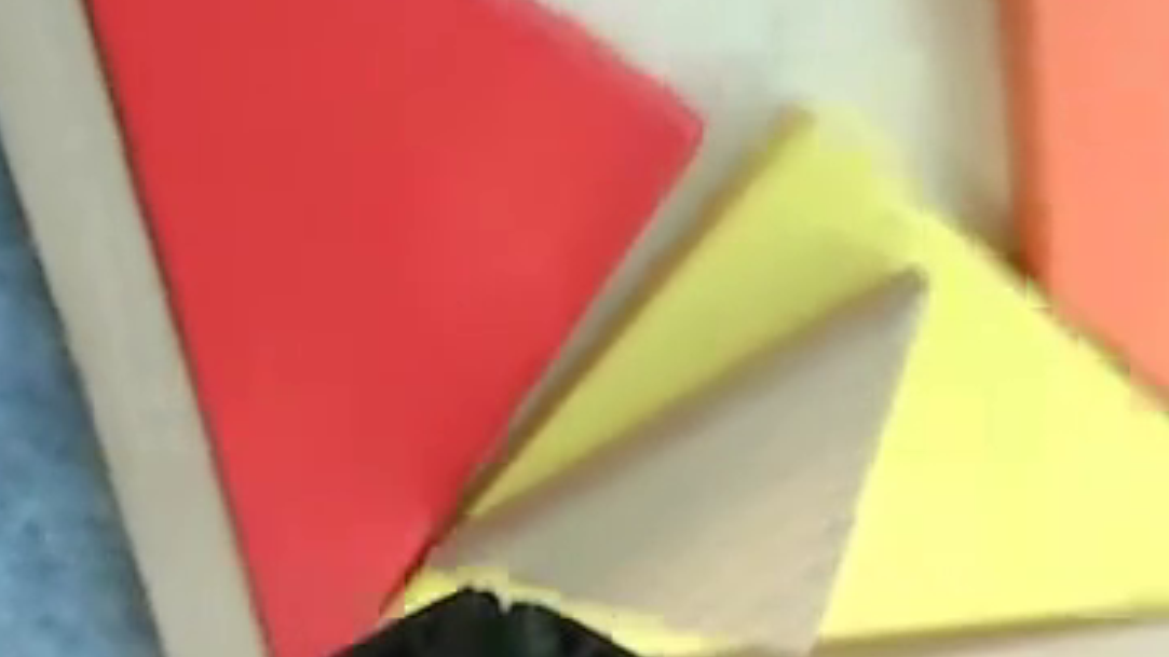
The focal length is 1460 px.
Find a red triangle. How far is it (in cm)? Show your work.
Position in the image: (399, 173)
Endpoints: (131, 154), (576, 27)
Span in pixels = √((576 − 131)² + (154 − 27)²) = 463 px
True span ≈ 3.9 cm
Depth = focal length × true span ÷ span in pixels = 1460 × 3.9 ÷ 463 = 12.3 cm
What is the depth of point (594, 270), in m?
0.127
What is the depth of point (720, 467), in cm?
13.1
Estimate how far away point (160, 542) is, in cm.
13.6
